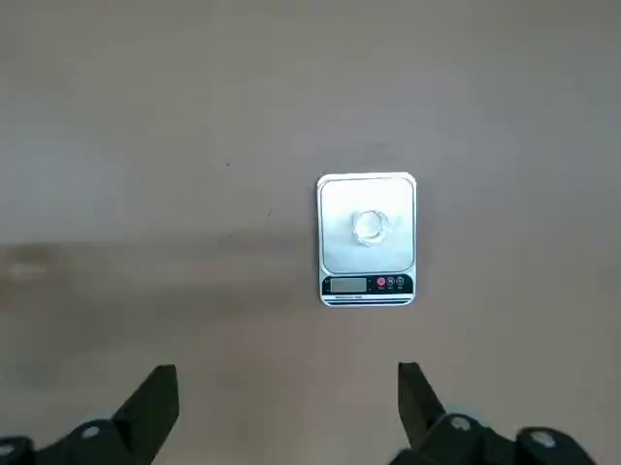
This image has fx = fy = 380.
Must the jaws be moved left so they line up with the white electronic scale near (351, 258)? no
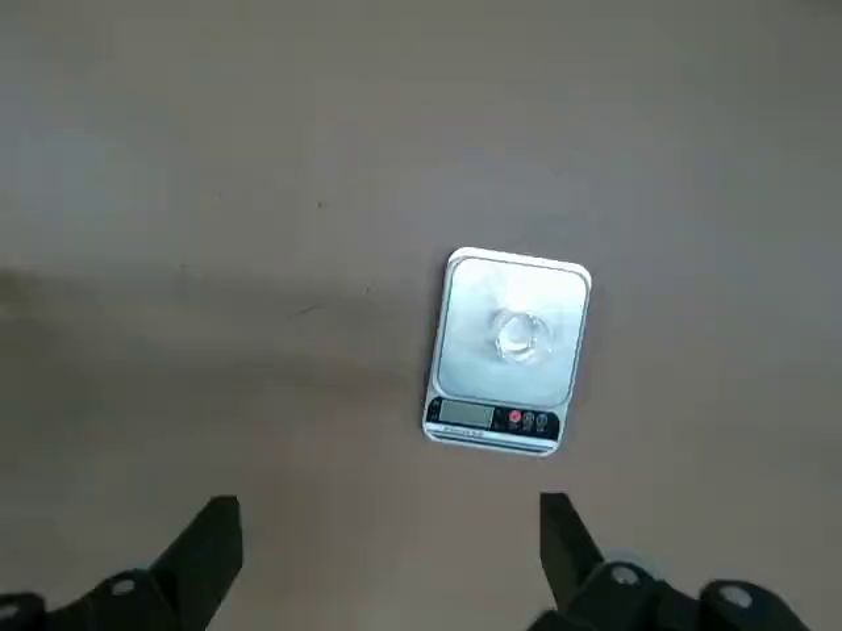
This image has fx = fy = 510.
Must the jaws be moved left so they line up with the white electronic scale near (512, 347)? no
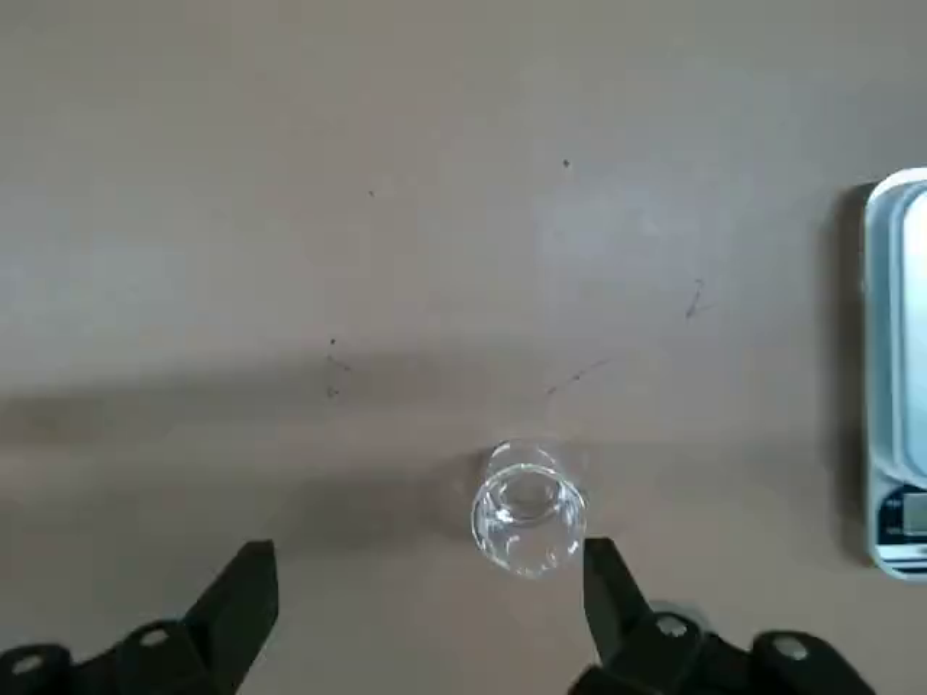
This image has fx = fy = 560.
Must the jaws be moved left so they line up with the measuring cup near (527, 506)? no
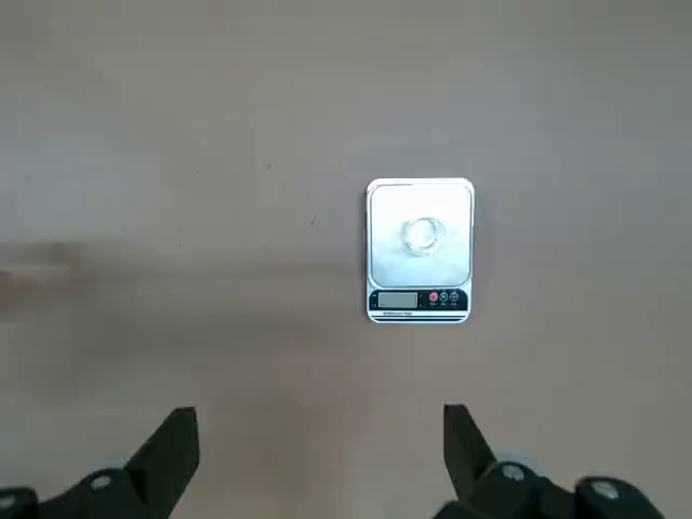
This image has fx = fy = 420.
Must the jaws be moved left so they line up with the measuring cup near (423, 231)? no
